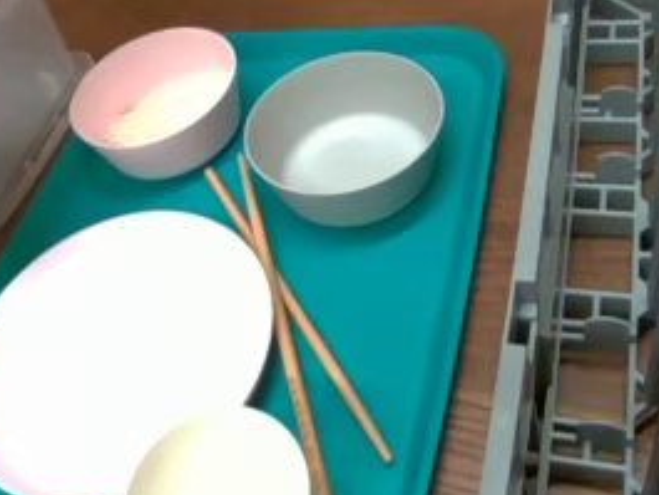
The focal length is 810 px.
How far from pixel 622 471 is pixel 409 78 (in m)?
0.259

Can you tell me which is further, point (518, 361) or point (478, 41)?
point (478, 41)

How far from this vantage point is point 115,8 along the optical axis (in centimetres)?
70.8

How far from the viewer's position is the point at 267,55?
1.988ft

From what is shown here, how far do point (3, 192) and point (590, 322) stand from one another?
40.8 cm

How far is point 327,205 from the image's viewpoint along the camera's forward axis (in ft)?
1.476

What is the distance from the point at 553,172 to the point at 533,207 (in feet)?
0.126

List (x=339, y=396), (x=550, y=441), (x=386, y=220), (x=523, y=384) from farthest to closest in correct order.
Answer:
1. (x=386, y=220)
2. (x=339, y=396)
3. (x=550, y=441)
4. (x=523, y=384)

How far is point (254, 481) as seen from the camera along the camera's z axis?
30.8cm

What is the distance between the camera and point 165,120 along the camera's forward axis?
0.568 meters

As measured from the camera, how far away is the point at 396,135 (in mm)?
515

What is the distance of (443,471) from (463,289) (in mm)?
96

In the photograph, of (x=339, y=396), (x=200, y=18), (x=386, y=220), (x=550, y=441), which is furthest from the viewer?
(x=200, y=18)

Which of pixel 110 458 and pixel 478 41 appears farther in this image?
pixel 478 41

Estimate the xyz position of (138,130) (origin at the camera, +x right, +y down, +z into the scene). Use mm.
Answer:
(-135, -82, 566)

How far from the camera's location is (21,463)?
0.427 m

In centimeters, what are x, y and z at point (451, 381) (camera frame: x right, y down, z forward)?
(5.9, 6.5, 39.5)

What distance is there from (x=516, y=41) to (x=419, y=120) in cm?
11.4

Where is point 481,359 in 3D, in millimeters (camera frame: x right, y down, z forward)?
(77, 57, 411)

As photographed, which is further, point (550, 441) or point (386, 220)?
point (386, 220)

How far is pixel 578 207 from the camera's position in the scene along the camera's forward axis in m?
0.455

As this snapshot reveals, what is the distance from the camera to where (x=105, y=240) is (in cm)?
49.9

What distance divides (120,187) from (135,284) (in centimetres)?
9.5
